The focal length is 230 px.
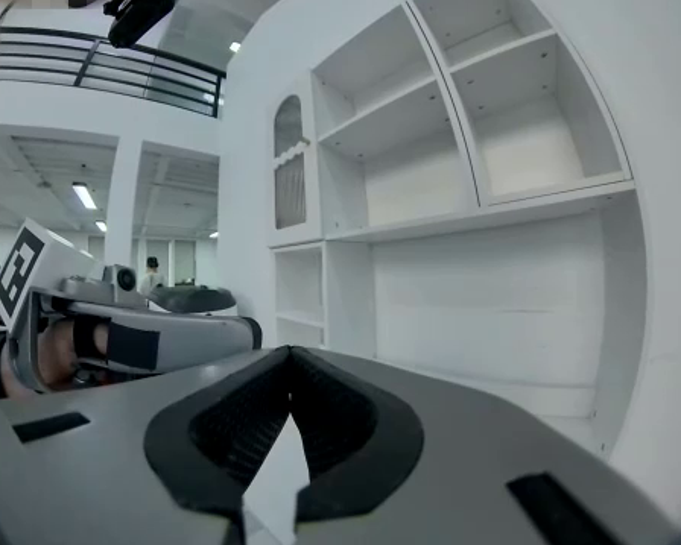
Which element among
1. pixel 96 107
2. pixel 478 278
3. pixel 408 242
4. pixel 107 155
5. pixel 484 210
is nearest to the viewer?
pixel 484 210

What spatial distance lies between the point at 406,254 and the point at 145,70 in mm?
3115

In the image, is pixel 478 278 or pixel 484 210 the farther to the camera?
pixel 478 278

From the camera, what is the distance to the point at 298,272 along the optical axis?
3.017 ft

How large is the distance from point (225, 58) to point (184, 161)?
1.609 meters

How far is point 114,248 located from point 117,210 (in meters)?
0.322

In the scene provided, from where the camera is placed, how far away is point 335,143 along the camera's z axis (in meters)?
0.682

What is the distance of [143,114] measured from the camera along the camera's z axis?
1.319 m

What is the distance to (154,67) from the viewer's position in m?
1.362

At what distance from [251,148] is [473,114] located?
1.409m

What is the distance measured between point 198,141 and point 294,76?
52.74 inches

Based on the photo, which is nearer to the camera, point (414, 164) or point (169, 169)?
point (414, 164)

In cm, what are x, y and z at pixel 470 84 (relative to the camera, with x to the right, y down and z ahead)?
(33.7, -43.1, 42.2)

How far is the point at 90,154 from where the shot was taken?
1.447 metres

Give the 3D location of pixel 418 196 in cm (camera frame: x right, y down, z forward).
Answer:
(26.0, -23.9, 71.8)

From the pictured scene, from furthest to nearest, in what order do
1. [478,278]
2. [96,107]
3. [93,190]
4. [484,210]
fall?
[93,190], [96,107], [478,278], [484,210]

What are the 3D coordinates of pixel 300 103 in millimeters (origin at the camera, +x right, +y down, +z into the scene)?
(-128, -620, 698)

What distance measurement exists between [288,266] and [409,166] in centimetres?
57.8

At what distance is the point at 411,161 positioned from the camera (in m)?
0.717

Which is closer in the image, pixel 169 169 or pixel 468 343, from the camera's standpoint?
pixel 468 343

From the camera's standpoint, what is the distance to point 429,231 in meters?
0.604

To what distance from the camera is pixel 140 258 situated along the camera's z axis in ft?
9.984

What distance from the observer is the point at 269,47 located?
4.108 ft
